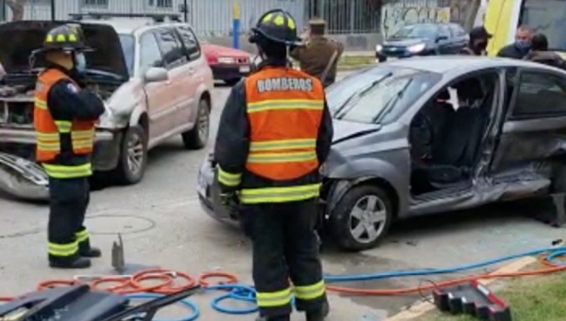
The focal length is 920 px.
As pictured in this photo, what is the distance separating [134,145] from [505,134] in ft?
13.0

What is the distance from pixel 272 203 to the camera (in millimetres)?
5137

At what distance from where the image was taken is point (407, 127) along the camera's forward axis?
749 centimetres

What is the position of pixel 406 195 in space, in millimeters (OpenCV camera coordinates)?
(1001, 283, 7469)

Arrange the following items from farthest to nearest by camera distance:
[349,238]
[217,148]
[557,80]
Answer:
[557,80], [349,238], [217,148]

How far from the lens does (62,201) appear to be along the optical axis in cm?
680

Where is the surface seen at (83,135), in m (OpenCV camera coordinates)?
(-1.47, -0.18, 6.78)

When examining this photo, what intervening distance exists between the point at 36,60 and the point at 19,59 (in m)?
1.49

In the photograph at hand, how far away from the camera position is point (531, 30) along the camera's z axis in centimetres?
1512

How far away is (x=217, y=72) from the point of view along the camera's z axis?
21.1 m

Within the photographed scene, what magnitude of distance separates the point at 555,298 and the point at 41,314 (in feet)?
10.7

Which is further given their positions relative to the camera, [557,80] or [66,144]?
[557,80]

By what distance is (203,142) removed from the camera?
40.6ft

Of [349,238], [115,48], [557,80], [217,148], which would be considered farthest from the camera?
[115,48]

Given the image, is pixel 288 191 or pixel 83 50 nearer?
pixel 288 191

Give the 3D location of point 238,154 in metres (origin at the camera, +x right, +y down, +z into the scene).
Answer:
(-0.24, -0.03, 5.04)

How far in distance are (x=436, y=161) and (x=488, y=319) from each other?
3166 millimetres

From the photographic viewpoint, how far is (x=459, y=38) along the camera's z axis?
27.6 meters

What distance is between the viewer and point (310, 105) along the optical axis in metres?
5.17

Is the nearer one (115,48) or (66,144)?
(66,144)

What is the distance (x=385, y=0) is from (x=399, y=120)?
97.2ft

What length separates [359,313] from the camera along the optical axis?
233 inches

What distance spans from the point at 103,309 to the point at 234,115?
1353 mm
